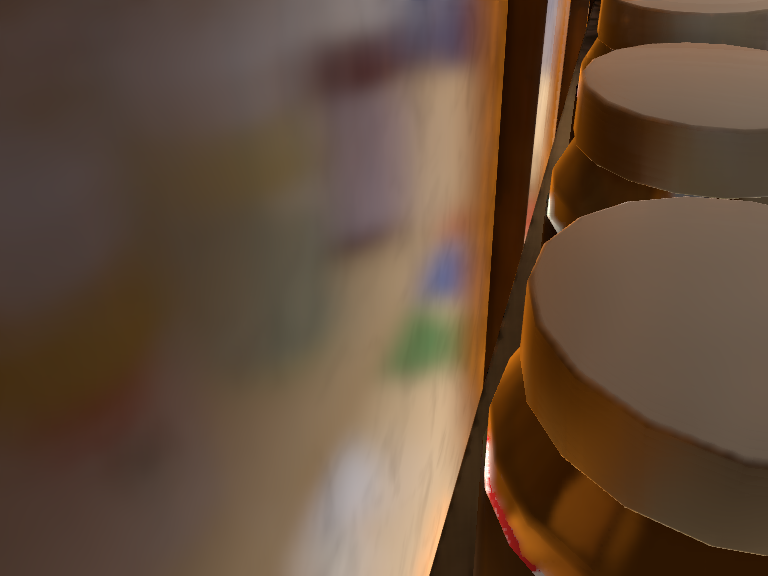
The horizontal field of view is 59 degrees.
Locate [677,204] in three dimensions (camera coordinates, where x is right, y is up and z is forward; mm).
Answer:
(52, 15, 121)

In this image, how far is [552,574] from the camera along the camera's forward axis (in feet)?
0.339

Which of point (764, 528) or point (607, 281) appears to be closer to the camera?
point (764, 528)

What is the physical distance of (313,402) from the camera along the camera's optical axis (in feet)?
0.491

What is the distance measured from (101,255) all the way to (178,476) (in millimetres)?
39

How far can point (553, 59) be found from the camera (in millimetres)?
617

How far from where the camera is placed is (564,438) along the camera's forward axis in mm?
95

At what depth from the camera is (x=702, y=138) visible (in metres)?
0.148

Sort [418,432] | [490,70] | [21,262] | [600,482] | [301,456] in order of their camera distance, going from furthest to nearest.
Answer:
[490,70]
[418,432]
[301,456]
[600,482]
[21,262]

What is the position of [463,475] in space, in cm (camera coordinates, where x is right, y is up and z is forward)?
(2.6, -6.1, 22.2)

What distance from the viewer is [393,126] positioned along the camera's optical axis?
0.176 m

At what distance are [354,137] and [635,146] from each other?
6.6cm

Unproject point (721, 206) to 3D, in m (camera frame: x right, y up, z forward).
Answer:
(0.060, 0.014, 0.120)

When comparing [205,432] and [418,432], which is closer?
[205,432]

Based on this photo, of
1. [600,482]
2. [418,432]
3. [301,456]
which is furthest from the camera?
[418,432]

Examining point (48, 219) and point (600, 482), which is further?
point (600, 482)

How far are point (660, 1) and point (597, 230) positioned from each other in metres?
0.156

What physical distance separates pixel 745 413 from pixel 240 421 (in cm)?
7.7

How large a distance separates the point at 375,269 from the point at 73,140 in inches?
4.51

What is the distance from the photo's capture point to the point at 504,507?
0.113 metres

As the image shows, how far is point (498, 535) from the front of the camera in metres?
0.116

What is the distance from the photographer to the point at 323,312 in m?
0.147
